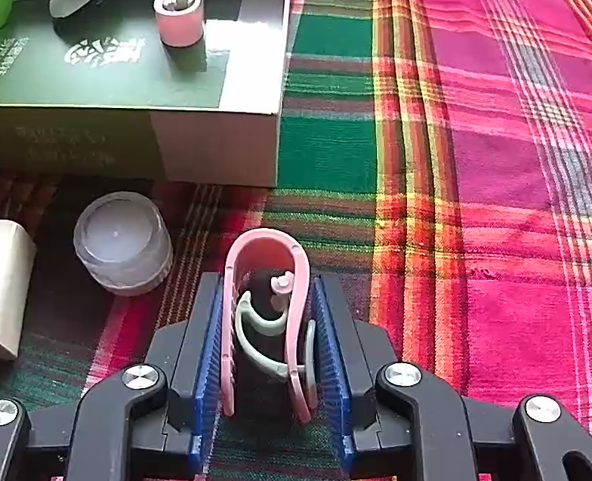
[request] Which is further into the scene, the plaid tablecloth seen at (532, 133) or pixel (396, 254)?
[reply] The plaid tablecloth seen at (532, 133).
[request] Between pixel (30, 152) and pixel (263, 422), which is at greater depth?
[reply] Pixel (30, 152).
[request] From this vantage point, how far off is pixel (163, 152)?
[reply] About 14.1 cm.
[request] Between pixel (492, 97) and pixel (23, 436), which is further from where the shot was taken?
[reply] Pixel (492, 97).
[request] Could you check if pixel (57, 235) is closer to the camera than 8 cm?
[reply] No.
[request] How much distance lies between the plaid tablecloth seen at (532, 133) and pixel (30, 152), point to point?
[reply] About 19.7 cm.
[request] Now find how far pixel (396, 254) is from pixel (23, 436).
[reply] About 11.5 cm.
